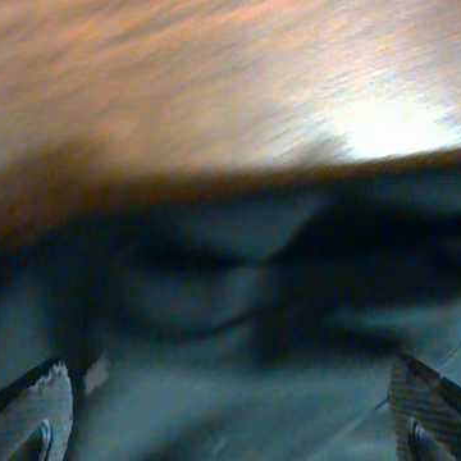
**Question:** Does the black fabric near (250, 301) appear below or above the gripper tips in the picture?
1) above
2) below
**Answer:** 1

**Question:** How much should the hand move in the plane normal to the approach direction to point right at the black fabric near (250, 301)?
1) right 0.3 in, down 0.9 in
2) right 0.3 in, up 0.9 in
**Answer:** 1

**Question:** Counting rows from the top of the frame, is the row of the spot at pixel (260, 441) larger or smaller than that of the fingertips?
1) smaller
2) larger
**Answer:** 2

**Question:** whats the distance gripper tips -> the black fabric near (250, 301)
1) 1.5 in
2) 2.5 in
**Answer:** 2

